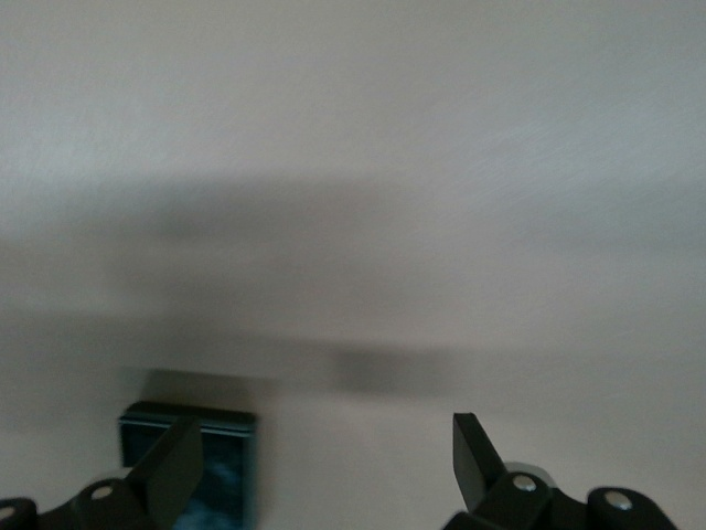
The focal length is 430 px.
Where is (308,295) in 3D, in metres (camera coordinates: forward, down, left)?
(0.214, 0.014, 0.024)

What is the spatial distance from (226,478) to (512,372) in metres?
0.157

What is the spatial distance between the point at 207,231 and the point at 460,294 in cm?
12.8

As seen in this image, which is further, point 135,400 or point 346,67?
point 135,400

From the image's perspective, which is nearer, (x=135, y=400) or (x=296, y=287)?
(x=296, y=287)

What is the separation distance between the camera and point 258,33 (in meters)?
0.193

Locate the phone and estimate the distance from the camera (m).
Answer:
[216, 469], 0.221 m

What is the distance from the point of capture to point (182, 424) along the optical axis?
0.458ft

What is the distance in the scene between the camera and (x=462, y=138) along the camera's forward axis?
0.194 meters

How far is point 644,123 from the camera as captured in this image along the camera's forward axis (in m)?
0.186

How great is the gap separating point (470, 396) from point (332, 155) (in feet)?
0.455

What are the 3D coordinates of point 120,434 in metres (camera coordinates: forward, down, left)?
(0.217, 0.086, 0.120)

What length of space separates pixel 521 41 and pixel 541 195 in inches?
2.67

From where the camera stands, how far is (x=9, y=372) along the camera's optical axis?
0.238 m

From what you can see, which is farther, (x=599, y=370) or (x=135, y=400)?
(x=135, y=400)

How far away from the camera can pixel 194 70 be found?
0.650ft

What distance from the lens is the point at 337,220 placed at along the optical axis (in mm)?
206

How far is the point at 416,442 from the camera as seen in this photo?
0.738 ft
